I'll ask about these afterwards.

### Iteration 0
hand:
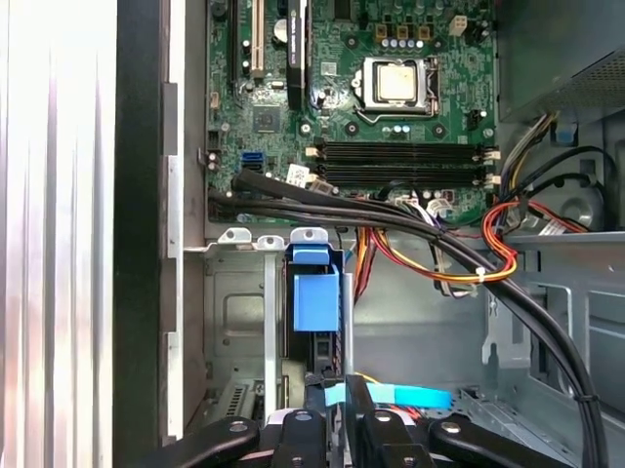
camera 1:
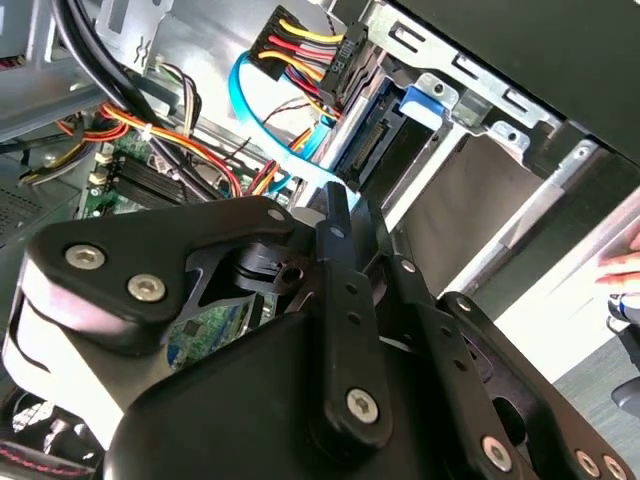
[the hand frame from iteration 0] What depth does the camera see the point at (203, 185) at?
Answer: 31.1cm

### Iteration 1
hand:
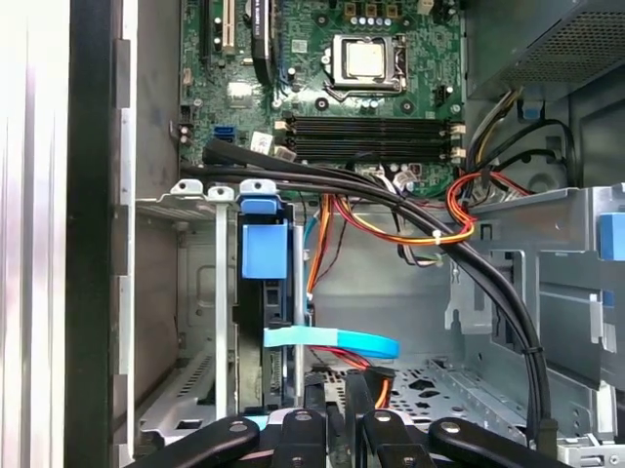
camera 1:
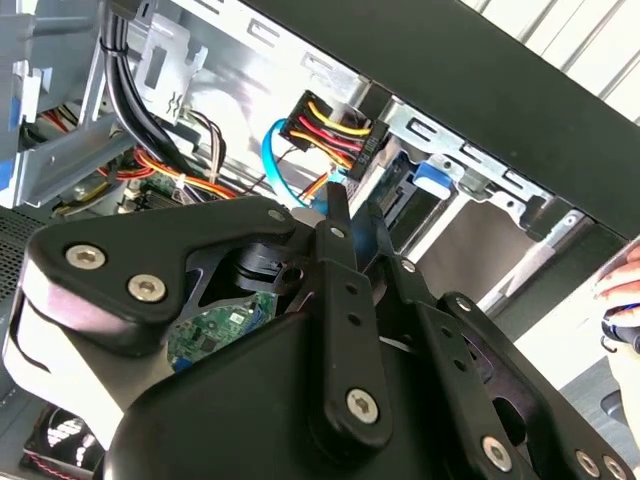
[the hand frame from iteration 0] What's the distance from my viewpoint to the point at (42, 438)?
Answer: 32.0cm
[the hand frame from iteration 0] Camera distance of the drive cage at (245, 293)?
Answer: 32.8cm
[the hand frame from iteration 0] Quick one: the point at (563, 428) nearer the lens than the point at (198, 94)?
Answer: yes
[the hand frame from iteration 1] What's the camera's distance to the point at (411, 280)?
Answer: 35.1cm
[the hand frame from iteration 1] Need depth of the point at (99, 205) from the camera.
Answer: 16.6cm
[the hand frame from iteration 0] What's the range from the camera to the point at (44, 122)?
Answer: 32.6cm
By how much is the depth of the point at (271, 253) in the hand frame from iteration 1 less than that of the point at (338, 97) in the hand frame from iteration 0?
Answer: 13.7cm
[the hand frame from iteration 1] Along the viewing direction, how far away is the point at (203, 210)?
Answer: 23.7cm
